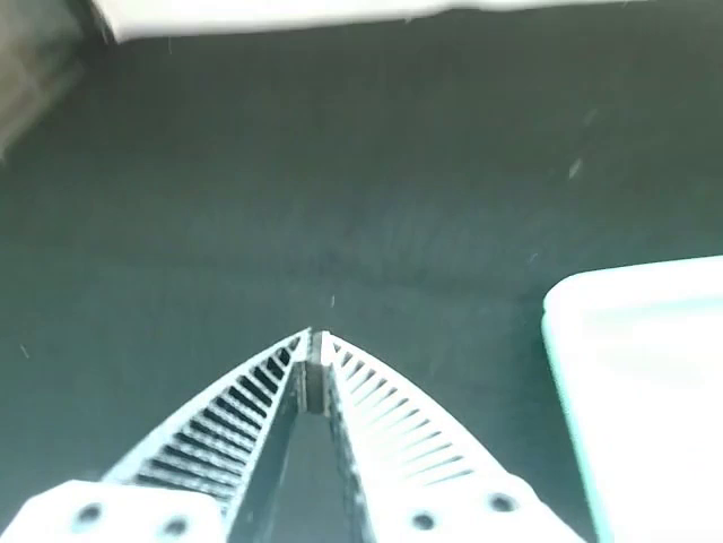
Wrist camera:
Pick the nearer of point (345, 207) and point (557, 497).
Answer: Should be point (557, 497).
Pick the nearer of point (524, 226) and point (121, 48).
Answer: Should be point (524, 226).
Pick the nearer of point (684, 92) and point (138, 401).
Answer: Should be point (138, 401).
Give me the range from the camera to point (569, 208). Round it.
Answer: Depth: 0.30 m.
Please give distance of point (684, 92) from point (345, 207). Round it.
Answer: My estimate is 0.23 m.
